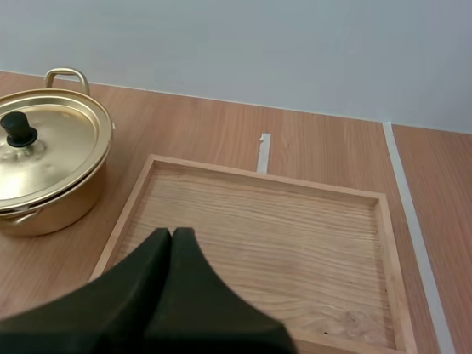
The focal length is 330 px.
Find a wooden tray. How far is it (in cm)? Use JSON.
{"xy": [305, 249], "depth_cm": 31.6}
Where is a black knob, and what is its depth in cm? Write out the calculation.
Position in the image: (22, 134)
Opposite edges: (12, 112), (25, 145)
Span in pixels = √((25 − 12)² + (145 − 112)²) = 35 px
Real span ≈ 3.3 cm
Depth = focal length × real span ÷ span in pixels = 330 × 3.3 ÷ 35 = 31.1 cm
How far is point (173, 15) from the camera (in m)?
0.414
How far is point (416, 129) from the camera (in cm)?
45.0
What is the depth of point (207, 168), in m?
0.366
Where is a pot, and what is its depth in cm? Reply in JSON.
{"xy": [22, 171], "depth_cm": 29.4}
